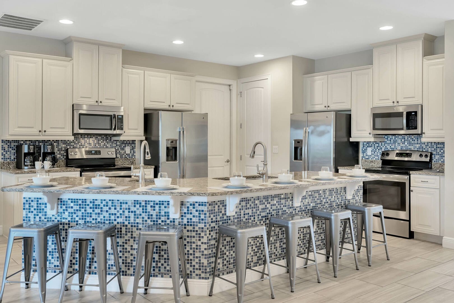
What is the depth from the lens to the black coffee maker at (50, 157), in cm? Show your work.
Edge pixels: (47, 143), (50, 168)
Physical size parallel to the image plane ≈ 33.1 cm
Apparent size = √((50 − 47)² + (168 − 143)²) = 25 px
Focal length ≈ 390 px
Depth = focal length × physical size ÷ apparent size = 390 × 33.1 ÷ 25 = 516.4 cm
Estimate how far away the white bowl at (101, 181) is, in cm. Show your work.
Edge pixels: (91, 181), (108, 181)
Physical size parallel to the image plane ≈ 13.2 cm
Apparent size = 108 − 91 = 17 px
Depth = focal length × physical size ÷ apparent size = 390 × 13.2 ÷ 17 = 302.8 cm
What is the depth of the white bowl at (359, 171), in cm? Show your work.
Edge pixels: (352, 172), (364, 172)
Physical size parallel to the image plane ≈ 13.2 cm
Apparent size = 364 − 352 = 12 px
Depth = focal length × physical size ÷ apparent size = 390 × 13.2 ÷ 12 = 429.0 cm
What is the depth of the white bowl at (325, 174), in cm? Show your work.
Edge pixels: (318, 174), (332, 174)
Physical size parallel to the image plane ≈ 13.7 cm
Apparent size = 332 − 318 = 14 px
Depth = focal length × physical size ÷ apparent size = 390 × 13.7 ÷ 14 = 381.6 cm
